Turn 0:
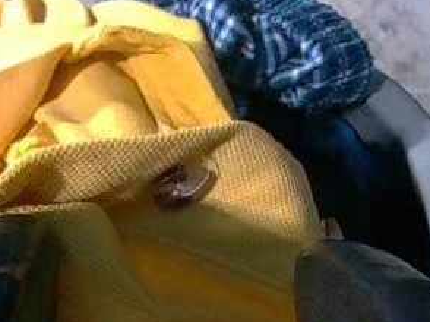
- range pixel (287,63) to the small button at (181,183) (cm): 13
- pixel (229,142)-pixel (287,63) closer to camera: pixel (229,142)
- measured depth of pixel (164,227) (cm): 12
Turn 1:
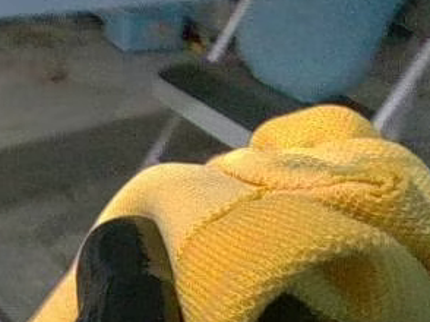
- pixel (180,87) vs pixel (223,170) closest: pixel (223,170)
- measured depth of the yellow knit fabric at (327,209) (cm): 7
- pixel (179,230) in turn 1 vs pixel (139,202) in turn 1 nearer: pixel (179,230) in turn 1
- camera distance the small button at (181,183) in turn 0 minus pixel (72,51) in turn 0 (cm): -6
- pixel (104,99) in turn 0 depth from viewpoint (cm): 19
